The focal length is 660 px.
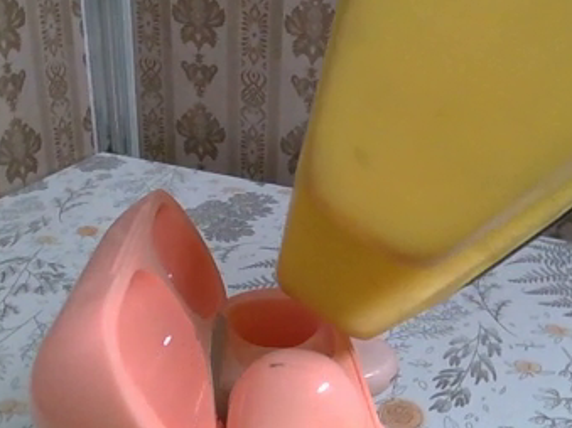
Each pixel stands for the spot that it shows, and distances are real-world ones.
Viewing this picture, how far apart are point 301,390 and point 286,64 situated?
0.693 metres

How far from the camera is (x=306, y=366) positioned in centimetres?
6.8

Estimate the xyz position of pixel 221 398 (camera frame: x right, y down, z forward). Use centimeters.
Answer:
(-0.8, 2.2, 7.8)

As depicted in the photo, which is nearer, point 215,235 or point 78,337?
point 78,337

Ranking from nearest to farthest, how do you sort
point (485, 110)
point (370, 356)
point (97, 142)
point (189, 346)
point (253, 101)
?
1. point (485, 110)
2. point (189, 346)
3. point (370, 356)
4. point (253, 101)
5. point (97, 142)

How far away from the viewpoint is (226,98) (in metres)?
0.781

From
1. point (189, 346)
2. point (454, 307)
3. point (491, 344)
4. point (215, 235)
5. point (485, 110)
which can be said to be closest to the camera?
point (485, 110)

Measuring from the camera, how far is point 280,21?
719 mm

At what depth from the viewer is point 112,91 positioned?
81.4 centimetres

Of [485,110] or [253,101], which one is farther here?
[253,101]

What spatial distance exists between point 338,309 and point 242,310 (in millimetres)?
31

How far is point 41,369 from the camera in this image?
0.060m

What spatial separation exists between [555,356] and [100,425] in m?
0.445

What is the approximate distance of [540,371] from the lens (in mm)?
428

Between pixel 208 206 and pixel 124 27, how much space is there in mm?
276

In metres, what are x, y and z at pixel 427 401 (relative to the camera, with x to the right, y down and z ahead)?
(0.087, 0.115, 0.396)

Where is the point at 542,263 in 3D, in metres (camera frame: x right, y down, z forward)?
(0.223, 0.043, 0.568)

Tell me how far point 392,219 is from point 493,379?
397 millimetres

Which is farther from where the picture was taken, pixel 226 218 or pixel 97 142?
pixel 97 142

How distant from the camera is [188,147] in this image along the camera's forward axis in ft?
2.724

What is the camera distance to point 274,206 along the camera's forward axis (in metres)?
0.662

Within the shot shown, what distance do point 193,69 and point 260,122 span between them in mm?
103

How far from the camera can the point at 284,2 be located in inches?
27.97
